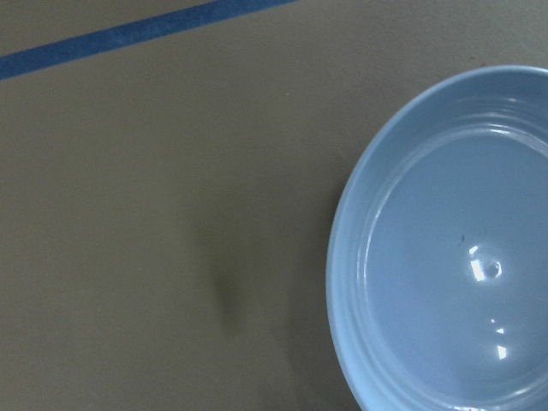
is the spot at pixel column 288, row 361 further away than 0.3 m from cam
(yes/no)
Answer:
No
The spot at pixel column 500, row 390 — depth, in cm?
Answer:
Depth: 20.6 cm.
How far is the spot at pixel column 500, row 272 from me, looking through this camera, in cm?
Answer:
About 20.8 cm.
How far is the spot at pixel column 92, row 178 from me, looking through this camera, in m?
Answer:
Somewhere near 0.174 m.
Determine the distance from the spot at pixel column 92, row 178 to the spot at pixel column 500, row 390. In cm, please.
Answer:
Somewhere around 22.7 cm.
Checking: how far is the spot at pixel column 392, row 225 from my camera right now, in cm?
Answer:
That's 19.7 cm.
